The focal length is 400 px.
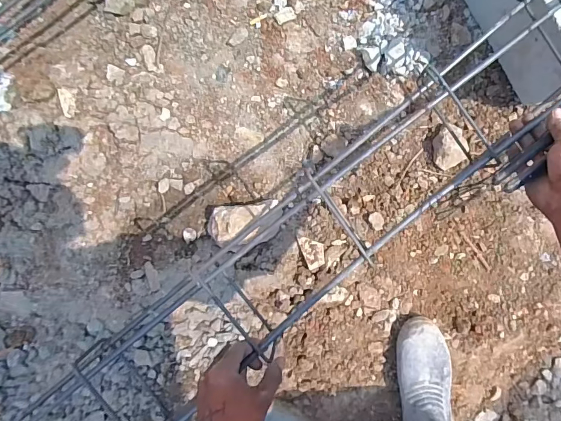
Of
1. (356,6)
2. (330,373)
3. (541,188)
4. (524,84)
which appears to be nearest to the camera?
(541,188)

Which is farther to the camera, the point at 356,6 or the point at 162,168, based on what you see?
the point at 162,168

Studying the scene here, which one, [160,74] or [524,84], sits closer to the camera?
[524,84]

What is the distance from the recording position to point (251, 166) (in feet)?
2.51

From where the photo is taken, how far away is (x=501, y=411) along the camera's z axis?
0.78 metres

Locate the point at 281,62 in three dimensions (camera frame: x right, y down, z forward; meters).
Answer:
(0.005, -0.278, 0.722)

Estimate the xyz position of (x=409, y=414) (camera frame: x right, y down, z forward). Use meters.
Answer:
(0.231, 0.353, 0.700)

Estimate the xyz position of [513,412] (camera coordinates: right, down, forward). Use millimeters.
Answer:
(471, 405, 772)

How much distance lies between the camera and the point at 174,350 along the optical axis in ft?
2.62

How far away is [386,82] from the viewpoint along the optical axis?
0.69 metres

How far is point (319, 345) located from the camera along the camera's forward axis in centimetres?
73.9

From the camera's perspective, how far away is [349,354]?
744mm

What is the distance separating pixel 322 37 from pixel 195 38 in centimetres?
23.7

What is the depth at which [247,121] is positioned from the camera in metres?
0.75

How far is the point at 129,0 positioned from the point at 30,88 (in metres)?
0.23

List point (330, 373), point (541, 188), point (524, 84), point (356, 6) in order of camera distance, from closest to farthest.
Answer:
point (541, 188) → point (524, 84) → point (356, 6) → point (330, 373)

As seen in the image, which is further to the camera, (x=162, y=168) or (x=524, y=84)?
(x=162, y=168)

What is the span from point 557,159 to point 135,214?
27.39 inches

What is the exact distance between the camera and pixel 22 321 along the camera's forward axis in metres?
0.83

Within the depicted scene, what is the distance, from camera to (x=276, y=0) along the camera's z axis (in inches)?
28.10

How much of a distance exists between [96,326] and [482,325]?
71.4cm

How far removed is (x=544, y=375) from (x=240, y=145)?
752mm

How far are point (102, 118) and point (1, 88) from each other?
17.4 cm
